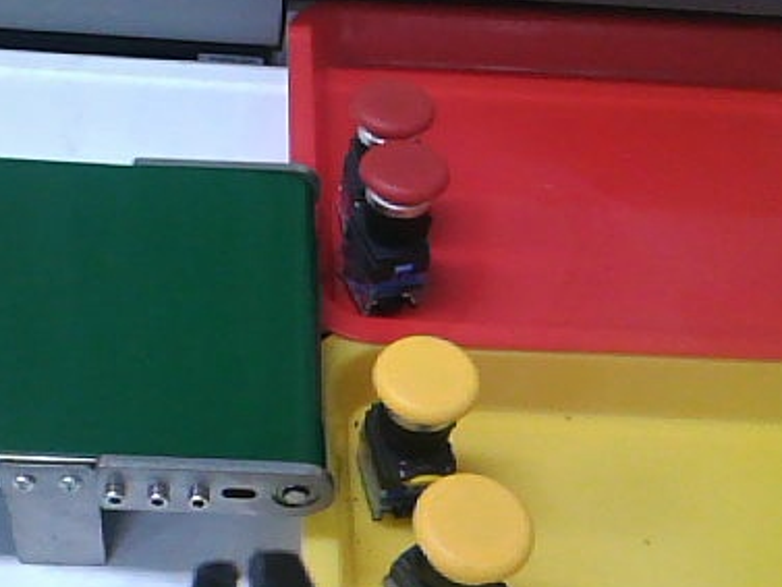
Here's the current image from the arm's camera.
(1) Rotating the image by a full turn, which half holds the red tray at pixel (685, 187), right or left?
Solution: right
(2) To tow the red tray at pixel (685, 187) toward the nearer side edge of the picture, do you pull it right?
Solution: yes
